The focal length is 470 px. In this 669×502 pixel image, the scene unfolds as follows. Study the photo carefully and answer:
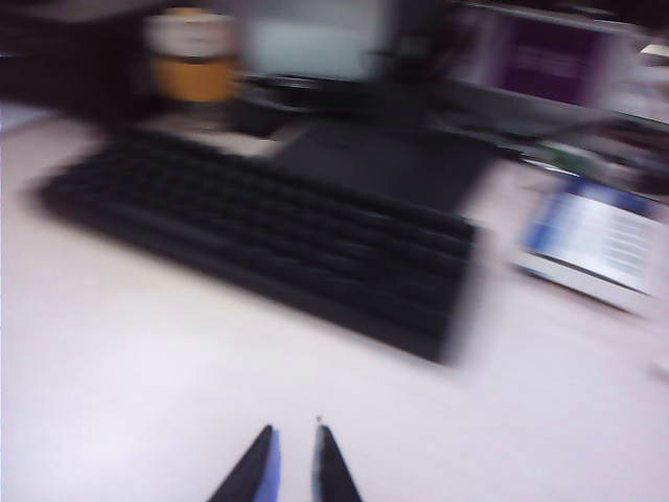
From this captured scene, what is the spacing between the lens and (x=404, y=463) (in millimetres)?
256

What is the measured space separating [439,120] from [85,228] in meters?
0.432

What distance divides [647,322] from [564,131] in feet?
0.957

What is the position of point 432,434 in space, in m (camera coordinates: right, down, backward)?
(0.051, 0.104, -0.272)

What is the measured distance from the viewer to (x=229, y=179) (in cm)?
40.9

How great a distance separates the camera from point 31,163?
48.1 cm

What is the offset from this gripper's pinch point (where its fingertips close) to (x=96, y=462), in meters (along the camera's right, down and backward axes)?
(-0.116, 0.069, -0.146)

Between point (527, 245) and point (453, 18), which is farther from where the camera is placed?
point (453, 18)

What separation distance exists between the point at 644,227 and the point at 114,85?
0.561m

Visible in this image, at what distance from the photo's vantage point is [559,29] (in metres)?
0.517

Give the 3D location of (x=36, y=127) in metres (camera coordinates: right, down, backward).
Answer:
(-0.355, -0.145, -0.550)

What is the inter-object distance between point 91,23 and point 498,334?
0.482 metres

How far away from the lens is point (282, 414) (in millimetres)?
273

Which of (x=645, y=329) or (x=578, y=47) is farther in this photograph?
(x=578, y=47)

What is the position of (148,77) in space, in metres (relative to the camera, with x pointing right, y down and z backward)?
(-0.228, -0.204, -0.559)

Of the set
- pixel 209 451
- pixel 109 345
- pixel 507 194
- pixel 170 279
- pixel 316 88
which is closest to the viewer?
pixel 209 451

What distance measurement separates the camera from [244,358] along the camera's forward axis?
30.4 centimetres

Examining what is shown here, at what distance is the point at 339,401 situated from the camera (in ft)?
0.932

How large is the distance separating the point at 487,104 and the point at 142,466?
0.535 metres

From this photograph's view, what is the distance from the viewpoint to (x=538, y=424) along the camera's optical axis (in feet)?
0.933

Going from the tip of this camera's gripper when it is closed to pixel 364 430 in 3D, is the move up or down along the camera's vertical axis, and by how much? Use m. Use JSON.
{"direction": "down", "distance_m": 0.063}

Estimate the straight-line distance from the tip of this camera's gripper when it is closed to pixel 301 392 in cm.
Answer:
19.8

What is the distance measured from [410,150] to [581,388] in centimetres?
33.8

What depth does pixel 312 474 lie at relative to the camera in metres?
0.246

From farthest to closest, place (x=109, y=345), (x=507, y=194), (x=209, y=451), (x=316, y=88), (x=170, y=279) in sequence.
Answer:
(x=316, y=88) > (x=507, y=194) > (x=170, y=279) > (x=109, y=345) > (x=209, y=451)

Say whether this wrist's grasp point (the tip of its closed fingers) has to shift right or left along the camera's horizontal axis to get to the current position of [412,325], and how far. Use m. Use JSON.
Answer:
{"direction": "right", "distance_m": 0.054}

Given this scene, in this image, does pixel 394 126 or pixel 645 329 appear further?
pixel 394 126
